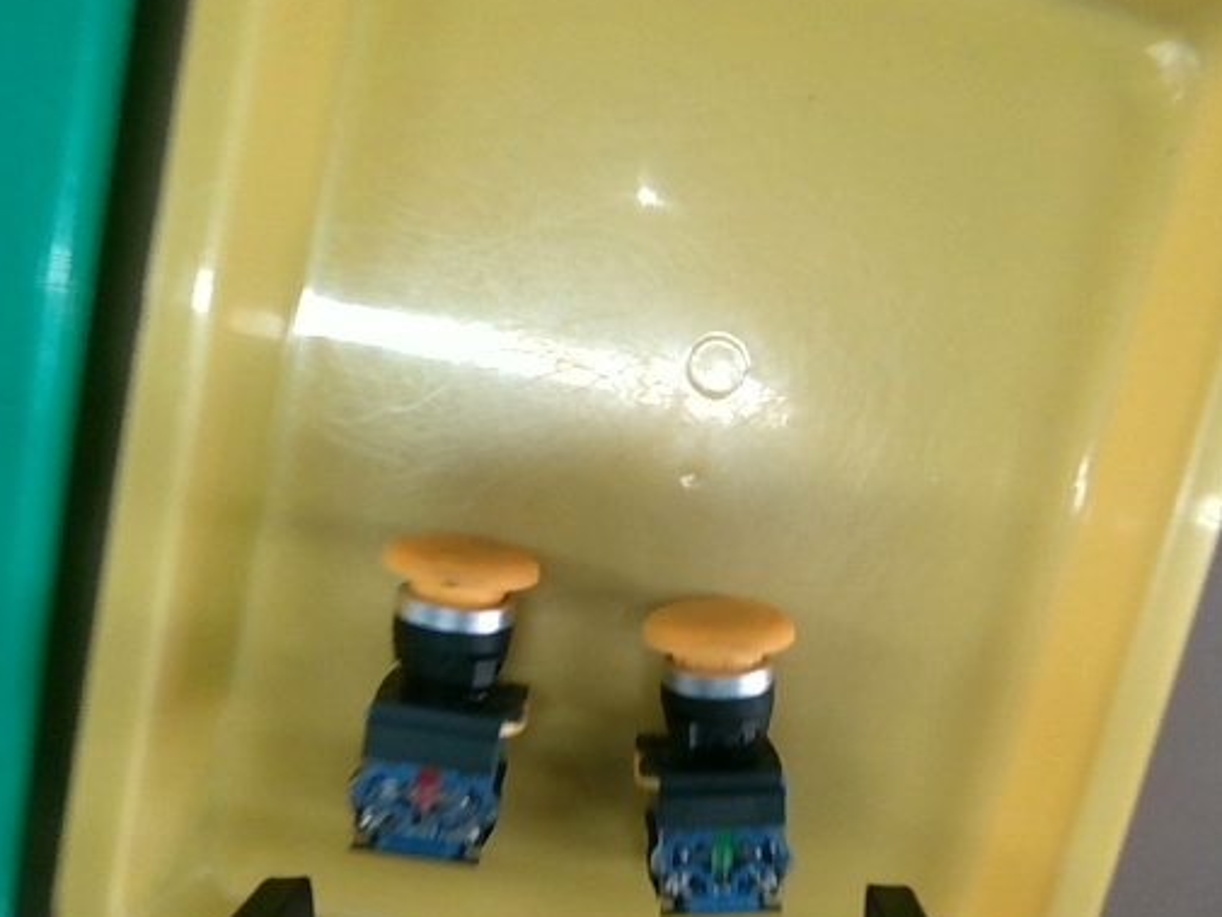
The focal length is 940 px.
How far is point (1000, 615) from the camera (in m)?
0.27
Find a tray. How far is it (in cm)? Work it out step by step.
Position in the image: (969, 238)
Opposite edges: (128, 417), (1200, 577)
Size in pixels = √((1200 − 128)² + (577 − 417)²) = 1084 px
Real size ≈ 26.5 cm
Distance = focal length × real size / size in pixels = 940 × 26.5 / 1084 = 23.0 cm
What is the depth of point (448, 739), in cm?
22.9
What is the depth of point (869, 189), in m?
0.24
